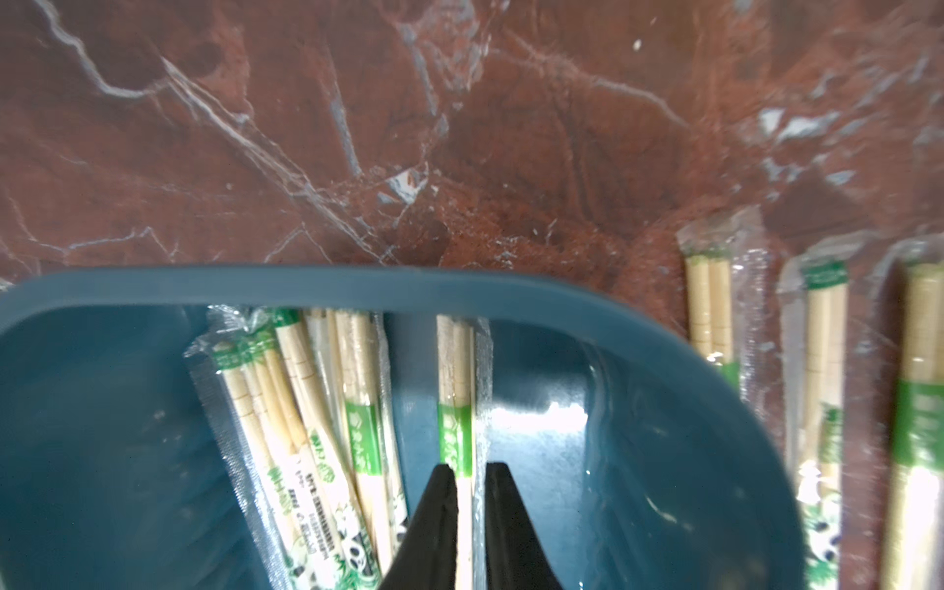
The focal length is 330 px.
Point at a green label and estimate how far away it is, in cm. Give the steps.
Pixel: (454, 416)
Edges: (454, 407), (456, 476)
Size in pixels = √((456 - 454)² + (476 - 407)²) = 69 px
Physical size ≈ 2.5 cm
Distance from the camera = focal length · physical size / size in pixels = 330 · 2.5 / 69 = 12.0 cm
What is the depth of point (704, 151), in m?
0.096
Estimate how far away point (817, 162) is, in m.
0.093
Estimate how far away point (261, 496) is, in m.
0.120
